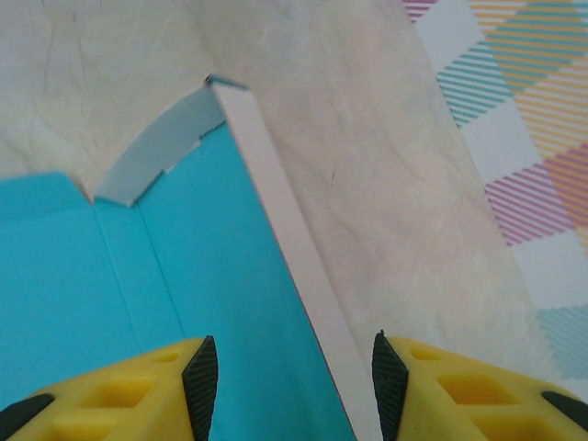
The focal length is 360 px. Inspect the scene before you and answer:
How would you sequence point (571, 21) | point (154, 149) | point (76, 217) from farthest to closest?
point (571, 21)
point (76, 217)
point (154, 149)

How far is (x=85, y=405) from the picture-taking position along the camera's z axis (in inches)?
2.39

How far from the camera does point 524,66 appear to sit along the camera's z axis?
428 millimetres

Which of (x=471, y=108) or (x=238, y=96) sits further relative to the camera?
(x=471, y=108)

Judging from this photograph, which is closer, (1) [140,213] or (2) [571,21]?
(1) [140,213]

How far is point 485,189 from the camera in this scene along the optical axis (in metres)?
0.490

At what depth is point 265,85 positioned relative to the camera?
1.159 ft

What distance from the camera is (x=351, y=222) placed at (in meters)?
0.354

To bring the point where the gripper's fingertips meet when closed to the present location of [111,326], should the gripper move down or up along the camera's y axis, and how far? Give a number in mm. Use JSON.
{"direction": "down", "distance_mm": 31}

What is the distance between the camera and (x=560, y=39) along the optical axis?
0.397m

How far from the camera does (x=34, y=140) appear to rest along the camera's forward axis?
0.237 m

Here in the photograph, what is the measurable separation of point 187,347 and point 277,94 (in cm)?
31.6

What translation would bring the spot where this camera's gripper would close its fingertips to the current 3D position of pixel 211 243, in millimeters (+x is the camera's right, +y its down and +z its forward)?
(-47, -22, 119)

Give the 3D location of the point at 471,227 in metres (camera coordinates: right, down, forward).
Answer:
(0.228, 0.007, 0.450)

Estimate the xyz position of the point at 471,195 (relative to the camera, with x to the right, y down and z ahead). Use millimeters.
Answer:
(239, -35, 472)

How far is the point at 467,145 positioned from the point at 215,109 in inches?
16.98

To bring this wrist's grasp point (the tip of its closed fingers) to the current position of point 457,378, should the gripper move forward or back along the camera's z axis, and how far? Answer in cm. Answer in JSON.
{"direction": "back", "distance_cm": 2.4}

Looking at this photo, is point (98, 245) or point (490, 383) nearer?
point (490, 383)

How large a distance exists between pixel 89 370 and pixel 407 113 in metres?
0.429

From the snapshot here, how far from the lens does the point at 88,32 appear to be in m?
0.279

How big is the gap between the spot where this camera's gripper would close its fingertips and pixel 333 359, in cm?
6.9

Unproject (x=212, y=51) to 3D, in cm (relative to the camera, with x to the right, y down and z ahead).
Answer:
(-7.2, -15.8, 33.4)

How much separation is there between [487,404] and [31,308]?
0.235 meters

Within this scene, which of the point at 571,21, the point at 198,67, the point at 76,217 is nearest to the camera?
the point at 76,217

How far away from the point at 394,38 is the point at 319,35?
0.466 feet

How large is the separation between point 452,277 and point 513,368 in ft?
0.415

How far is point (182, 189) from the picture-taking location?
22.2 cm
